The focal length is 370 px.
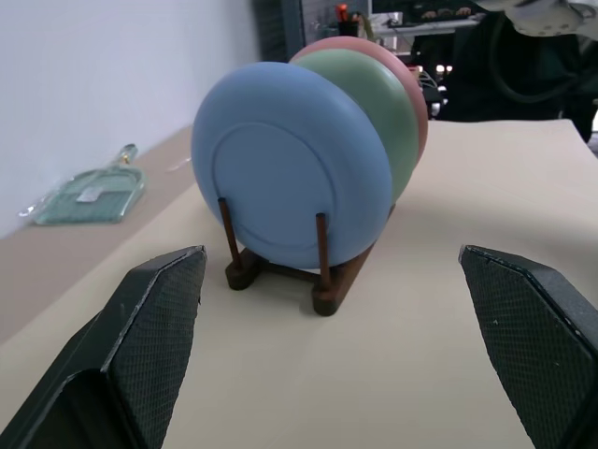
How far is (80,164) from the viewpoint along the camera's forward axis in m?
0.62

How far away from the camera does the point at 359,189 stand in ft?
0.89

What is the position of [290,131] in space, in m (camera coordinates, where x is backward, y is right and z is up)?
(-0.266, -0.006, 0.070)

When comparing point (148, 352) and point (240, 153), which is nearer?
point (148, 352)

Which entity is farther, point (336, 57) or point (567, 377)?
point (336, 57)

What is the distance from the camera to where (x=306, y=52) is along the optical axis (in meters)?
0.34

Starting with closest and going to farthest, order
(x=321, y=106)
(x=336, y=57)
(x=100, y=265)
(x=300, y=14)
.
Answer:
1. (x=321, y=106)
2. (x=336, y=57)
3. (x=100, y=265)
4. (x=300, y=14)

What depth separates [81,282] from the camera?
0.41 m

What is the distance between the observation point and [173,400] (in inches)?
3.01

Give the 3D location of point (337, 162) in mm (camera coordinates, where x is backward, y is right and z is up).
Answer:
(-264, 28, 48)

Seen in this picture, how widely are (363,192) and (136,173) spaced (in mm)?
450

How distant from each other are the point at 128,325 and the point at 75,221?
551 millimetres

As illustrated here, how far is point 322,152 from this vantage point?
26.4cm

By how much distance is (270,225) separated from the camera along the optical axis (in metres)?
0.33

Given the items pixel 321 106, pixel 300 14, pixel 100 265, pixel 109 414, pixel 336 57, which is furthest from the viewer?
pixel 300 14

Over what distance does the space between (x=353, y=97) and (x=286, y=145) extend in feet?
0.27

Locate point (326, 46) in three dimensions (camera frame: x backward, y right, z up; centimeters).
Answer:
(-34.1, 2.6, 17.0)

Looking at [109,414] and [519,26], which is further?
[519,26]

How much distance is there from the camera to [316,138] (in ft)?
0.85

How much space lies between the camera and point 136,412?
0.205ft

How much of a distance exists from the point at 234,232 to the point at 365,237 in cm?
12.8

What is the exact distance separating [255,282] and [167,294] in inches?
11.85

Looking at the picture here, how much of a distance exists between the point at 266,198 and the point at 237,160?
0.04 meters
